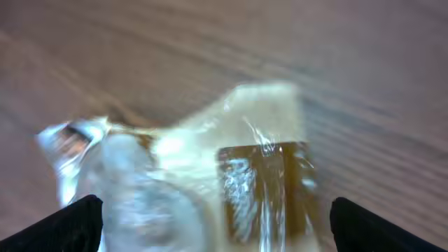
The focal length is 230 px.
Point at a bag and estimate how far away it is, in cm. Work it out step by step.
Location: (211, 176)
Edge pixels: (59, 183), (312, 165)
Apparent size = √((312 - 59)² + (183 - 165)²) = 254 px
Physical size ≈ 25.1 cm
Depth = focal length × physical size / apparent size = 230 × 25.1 / 254 = 22.7 cm
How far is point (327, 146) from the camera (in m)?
0.195
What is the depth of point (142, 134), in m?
0.221
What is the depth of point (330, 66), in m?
0.197
